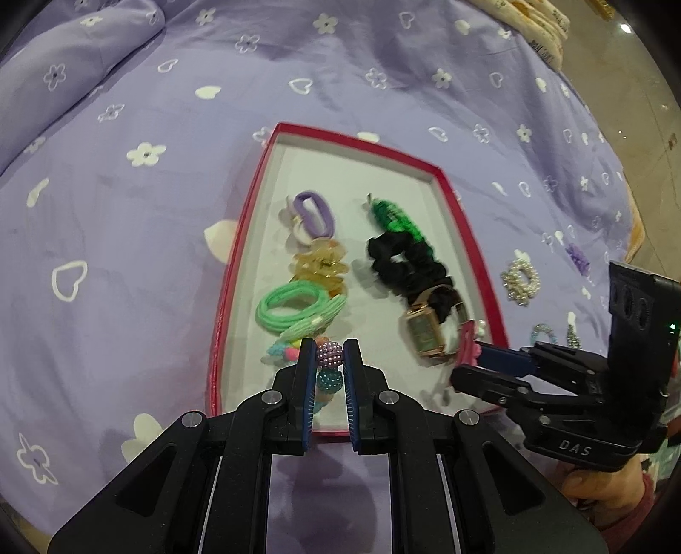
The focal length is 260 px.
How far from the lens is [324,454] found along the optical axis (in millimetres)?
124

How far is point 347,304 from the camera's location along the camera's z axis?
18.9 cm

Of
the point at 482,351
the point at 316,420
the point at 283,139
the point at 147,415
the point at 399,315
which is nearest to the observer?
the point at 147,415

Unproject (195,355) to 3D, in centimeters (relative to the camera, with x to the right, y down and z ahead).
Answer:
(-7.9, 4.4, 13.7)

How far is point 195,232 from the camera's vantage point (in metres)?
0.178

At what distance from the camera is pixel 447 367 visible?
0.181 metres

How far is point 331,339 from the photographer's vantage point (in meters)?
0.171

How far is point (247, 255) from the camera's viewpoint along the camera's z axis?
0.182 metres

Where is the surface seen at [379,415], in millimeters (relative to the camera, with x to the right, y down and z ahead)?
(16, 42, 73)

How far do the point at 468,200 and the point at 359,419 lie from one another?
0.355 meters

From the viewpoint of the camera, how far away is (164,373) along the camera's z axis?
0.405 feet

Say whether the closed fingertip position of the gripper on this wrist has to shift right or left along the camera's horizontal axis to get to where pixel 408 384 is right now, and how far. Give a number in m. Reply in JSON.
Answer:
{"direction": "right", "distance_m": 0.056}

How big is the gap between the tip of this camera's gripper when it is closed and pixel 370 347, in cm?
5.6

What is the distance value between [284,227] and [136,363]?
150 millimetres

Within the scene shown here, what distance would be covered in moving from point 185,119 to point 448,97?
0.462 meters

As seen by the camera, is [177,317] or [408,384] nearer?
[177,317]

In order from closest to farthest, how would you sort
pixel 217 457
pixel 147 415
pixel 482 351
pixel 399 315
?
1. pixel 217 457
2. pixel 147 415
3. pixel 482 351
4. pixel 399 315

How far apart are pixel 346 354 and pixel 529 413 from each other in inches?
4.23

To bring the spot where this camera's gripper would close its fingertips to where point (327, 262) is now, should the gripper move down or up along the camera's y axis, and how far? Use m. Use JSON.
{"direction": "up", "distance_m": 0.046}

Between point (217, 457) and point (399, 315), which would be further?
point (399, 315)

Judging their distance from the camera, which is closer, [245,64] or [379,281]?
[379,281]

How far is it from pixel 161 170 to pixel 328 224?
0.553 feet

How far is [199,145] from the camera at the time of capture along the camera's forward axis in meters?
0.225

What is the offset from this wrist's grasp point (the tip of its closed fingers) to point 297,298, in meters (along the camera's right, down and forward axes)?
(-0.020, -0.023, 0.041)

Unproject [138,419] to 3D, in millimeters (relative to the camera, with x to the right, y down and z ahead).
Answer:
(-100, 73, 97)

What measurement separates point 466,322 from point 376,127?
309 millimetres

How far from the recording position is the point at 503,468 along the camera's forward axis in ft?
0.147
